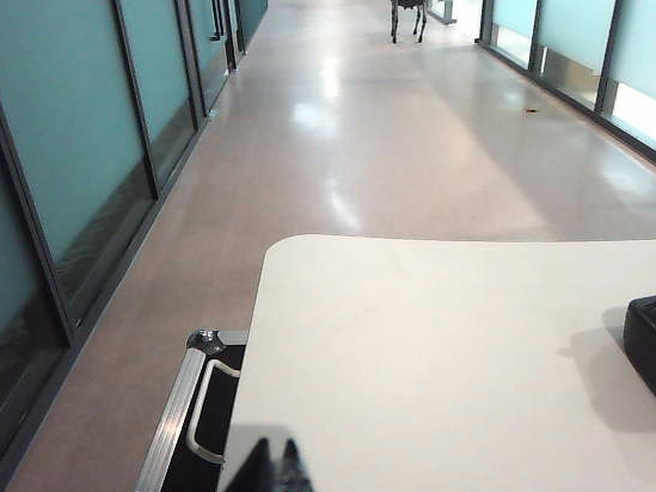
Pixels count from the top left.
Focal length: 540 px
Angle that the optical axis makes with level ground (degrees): 29 deg
